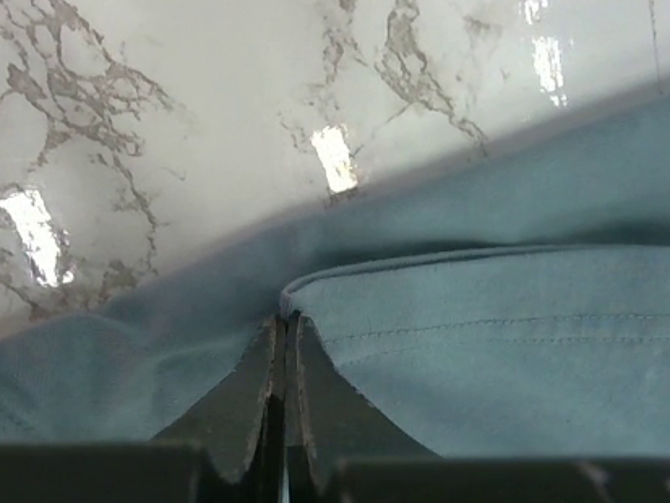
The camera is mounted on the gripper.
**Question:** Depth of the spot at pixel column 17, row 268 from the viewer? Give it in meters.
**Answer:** Close to 0.145 meters.

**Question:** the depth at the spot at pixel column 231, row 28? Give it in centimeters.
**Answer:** I'd estimate 14.5 centimeters.

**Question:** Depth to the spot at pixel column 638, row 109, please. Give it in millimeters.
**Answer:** About 178 millimeters from the camera.

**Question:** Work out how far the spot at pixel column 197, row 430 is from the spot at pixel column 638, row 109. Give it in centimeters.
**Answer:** Straight line: 15.2 centimeters.

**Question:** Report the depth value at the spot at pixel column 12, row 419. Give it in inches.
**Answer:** Maybe 5.5 inches.

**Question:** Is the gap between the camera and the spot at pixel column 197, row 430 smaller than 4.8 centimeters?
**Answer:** No

